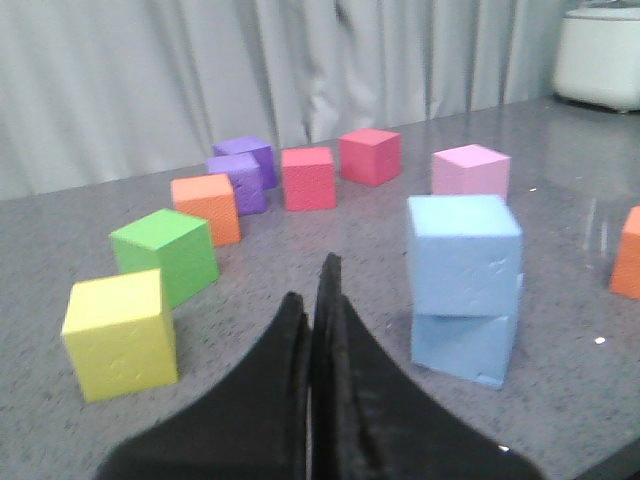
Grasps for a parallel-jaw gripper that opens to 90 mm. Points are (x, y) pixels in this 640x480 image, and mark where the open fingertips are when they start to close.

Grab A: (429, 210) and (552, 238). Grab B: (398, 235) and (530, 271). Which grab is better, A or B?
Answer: B

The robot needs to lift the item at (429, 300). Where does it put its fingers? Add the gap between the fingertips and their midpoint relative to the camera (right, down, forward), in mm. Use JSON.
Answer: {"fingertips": [[393, 255], [523, 258]], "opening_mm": 81, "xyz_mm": [88, 25, 317]}

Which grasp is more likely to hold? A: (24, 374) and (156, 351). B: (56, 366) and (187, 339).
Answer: B

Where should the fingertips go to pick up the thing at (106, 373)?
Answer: [[62, 346], [184, 320]]

